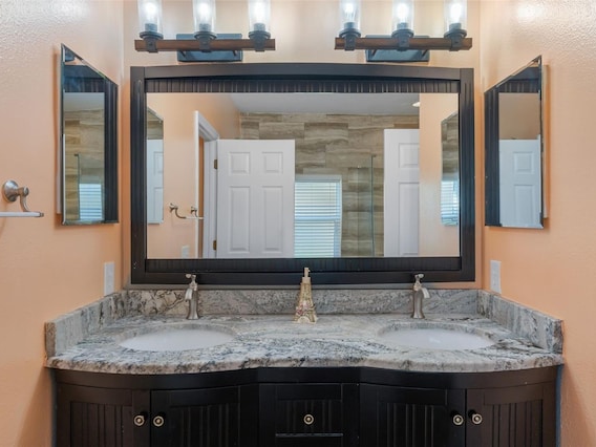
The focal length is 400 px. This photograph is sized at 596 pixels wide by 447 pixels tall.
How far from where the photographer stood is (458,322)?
5.33ft

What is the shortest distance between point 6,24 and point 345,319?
4.80 ft

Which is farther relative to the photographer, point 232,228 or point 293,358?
point 232,228

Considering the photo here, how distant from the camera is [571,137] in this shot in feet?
3.90

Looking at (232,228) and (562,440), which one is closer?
(562,440)

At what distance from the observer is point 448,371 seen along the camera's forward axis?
119 cm

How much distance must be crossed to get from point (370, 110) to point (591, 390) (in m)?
1.25

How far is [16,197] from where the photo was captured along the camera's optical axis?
1.07 m

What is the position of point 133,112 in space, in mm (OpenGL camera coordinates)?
(-712, 480, -1729)

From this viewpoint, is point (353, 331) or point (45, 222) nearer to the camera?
point (45, 222)

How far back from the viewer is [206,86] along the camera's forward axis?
173 centimetres

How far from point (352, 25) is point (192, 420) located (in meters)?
1.55

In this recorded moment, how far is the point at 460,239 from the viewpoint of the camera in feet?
5.76

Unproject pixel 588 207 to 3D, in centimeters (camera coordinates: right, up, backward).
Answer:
(82, 5, -111)

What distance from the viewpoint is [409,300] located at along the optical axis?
68.3 inches

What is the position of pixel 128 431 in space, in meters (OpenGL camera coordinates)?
(-0.51, -0.63, -1.21)

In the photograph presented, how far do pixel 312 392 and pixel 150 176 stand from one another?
3.69 ft

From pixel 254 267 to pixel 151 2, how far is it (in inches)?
46.1

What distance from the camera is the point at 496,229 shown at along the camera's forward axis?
5.42 ft

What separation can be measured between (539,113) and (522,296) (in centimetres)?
65

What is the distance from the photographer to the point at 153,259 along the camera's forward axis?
1.74 m
